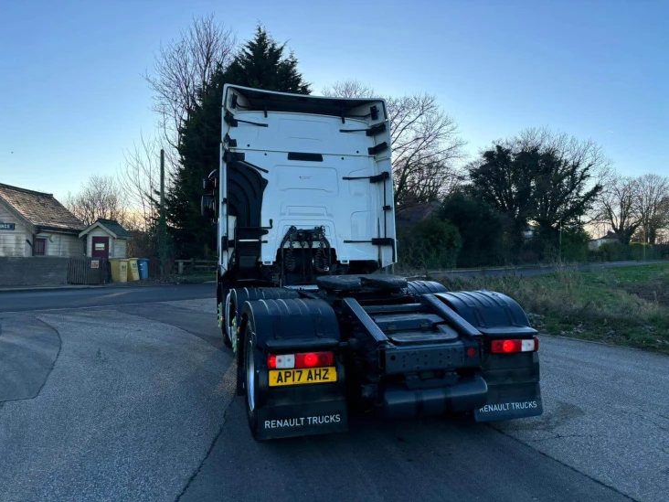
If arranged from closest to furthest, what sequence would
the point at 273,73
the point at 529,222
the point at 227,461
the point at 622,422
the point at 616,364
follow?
the point at 227,461
the point at 622,422
the point at 616,364
the point at 273,73
the point at 529,222

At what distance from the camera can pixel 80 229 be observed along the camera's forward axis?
112 ft

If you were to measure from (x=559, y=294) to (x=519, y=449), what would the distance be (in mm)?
8707

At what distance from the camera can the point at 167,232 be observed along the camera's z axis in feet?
93.0

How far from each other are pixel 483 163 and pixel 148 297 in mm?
33956

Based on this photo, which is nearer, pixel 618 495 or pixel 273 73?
pixel 618 495

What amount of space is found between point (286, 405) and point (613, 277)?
871 inches

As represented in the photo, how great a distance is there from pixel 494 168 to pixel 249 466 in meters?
43.2

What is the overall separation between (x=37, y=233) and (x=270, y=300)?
30.7 meters

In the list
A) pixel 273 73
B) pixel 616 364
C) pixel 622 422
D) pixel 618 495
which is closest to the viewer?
pixel 618 495

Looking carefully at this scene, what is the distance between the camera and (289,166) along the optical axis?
7.60 meters

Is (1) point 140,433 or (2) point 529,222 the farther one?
(2) point 529,222

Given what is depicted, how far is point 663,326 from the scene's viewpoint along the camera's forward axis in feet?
29.6

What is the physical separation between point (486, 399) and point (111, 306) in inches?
543

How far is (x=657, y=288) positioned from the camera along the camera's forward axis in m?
15.2

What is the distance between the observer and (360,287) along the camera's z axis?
191 inches

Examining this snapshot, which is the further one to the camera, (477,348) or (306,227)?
(306,227)

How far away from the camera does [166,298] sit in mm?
17962

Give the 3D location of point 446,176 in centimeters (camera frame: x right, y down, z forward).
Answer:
(845, -559, 3864)

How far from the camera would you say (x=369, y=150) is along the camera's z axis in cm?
787

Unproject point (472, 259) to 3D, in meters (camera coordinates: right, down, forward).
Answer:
(9.63, 0.57, 35.60)

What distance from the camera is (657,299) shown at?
12428mm

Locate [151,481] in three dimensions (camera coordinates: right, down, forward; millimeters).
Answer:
(-1310, 1647, 3660)
